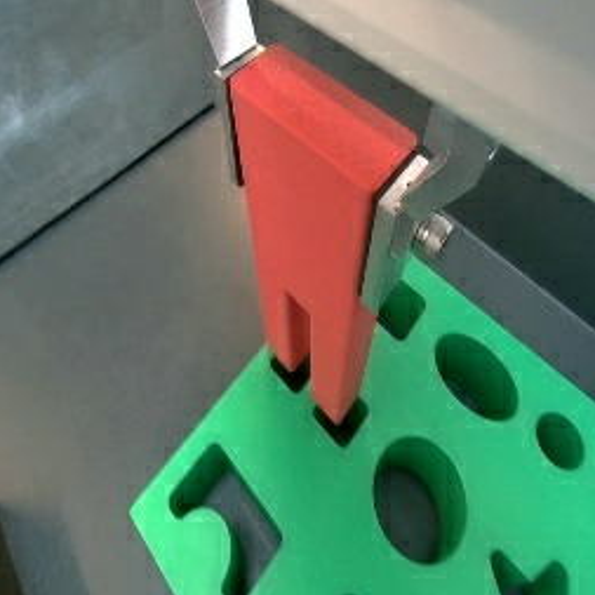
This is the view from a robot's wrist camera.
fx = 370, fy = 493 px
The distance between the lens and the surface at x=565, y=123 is 2.4 inches.
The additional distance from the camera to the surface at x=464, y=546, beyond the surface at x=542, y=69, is 5.4 inches.
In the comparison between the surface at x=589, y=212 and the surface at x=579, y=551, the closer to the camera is the surface at x=579, y=551.
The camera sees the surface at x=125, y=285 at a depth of 13.2 inches.
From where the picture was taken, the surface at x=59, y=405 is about 11.3 inches away.
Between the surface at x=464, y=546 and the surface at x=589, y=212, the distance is 8.4 inches.
